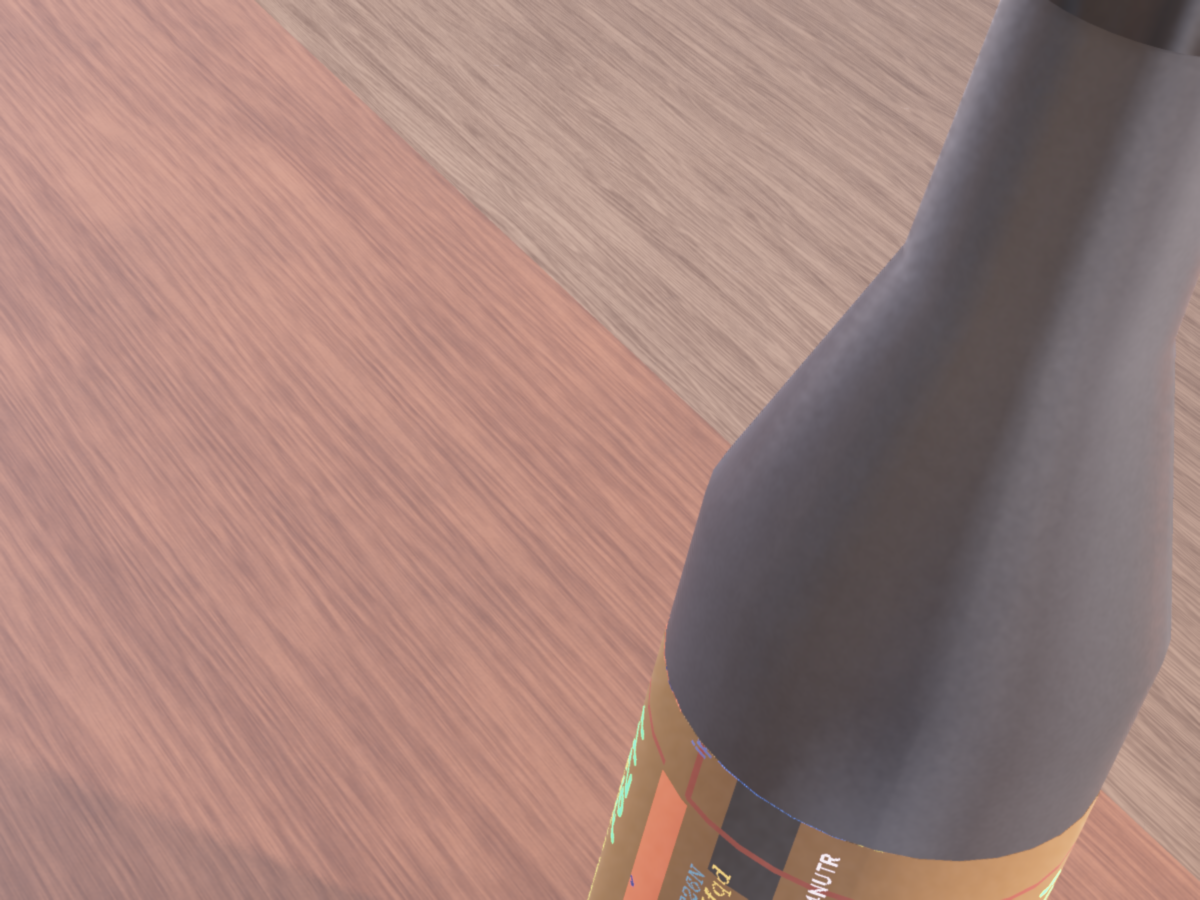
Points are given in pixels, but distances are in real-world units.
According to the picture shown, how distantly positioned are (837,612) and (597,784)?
181mm

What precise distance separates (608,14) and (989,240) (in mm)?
2173

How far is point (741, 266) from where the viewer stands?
6.291 feet

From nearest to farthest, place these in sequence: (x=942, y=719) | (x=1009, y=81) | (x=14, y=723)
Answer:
(x=1009, y=81)
(x=942, y=719)
(x=14, y=723)

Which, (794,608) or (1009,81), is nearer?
(1009,81)

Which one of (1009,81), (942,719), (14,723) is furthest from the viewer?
(14,723)

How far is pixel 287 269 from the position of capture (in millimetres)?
523

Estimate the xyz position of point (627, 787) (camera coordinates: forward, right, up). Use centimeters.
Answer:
(27.0, 0.4, -4.6)

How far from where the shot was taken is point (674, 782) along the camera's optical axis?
253 millimetres

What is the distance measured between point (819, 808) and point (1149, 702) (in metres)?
1.344

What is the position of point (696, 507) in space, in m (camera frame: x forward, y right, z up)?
(0.475, 0.023, -0.014)

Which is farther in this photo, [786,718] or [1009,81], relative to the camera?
[786,718]

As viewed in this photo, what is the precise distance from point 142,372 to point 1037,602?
0.303 meters

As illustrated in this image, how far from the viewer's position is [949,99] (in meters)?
2.319

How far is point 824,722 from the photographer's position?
229 mm

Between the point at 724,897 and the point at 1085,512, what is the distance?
0.232 feet

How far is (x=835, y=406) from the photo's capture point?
0.225 m

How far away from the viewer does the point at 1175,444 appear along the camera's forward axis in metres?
1.812

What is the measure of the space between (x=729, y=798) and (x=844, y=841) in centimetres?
1.5

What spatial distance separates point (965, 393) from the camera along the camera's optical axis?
0.702 feet

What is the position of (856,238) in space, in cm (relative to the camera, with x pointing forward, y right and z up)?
(200.7, 26.0, 21.5)

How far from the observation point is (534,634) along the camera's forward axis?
1.403ft
